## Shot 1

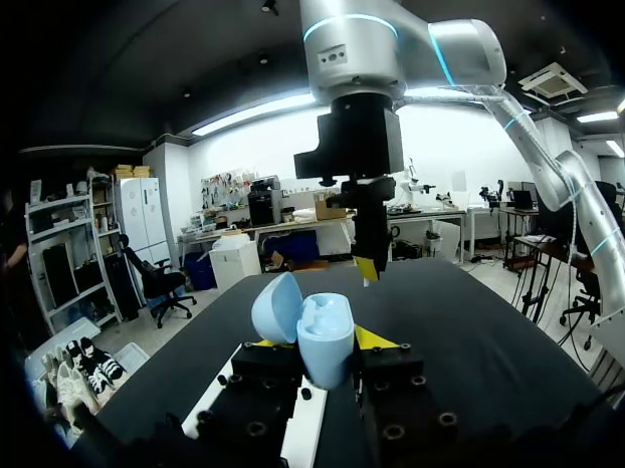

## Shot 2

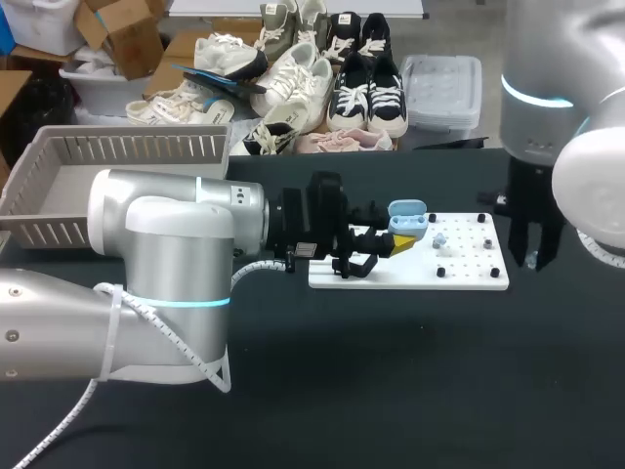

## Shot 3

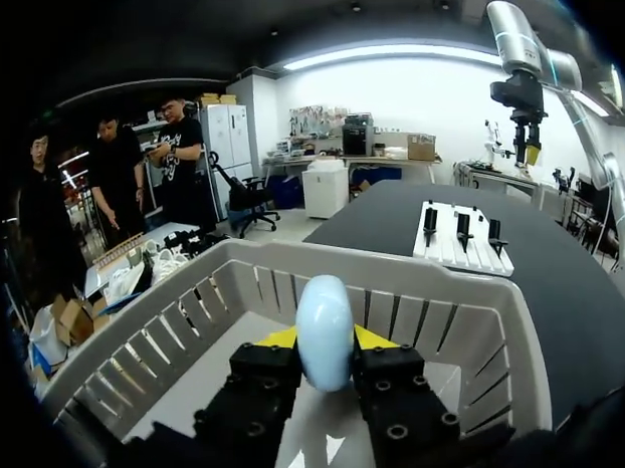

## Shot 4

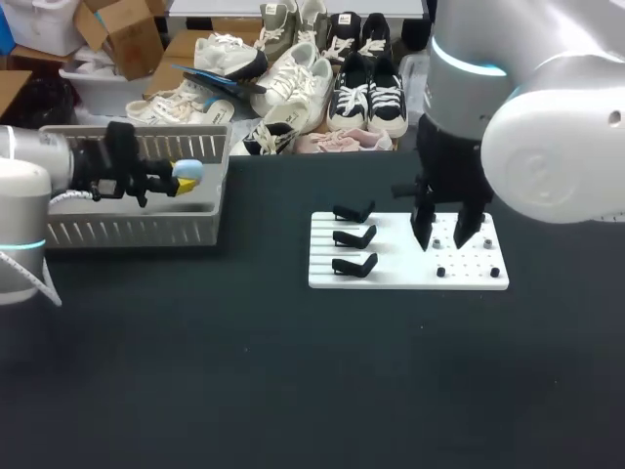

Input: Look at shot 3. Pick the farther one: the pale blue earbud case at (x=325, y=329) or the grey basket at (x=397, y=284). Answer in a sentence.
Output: Of the pale blue earbud case at (x=325, y=329) and the grey basket at (x=397, y=284), the more remote from the camera is the grey basket.
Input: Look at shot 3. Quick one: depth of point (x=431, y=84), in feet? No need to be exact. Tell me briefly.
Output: The camera sees point (x=431, y=84) at a depth of 7 ft.
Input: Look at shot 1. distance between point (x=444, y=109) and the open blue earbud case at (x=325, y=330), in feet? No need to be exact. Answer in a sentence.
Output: A straight line from point (x=444, y=109) to the open blue earbud case at (x=325, y=330) would be 12 ft long.
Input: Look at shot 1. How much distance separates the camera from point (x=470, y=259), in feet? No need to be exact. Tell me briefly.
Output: The range from the camera to point (x=470, y=259) is 8 ft.
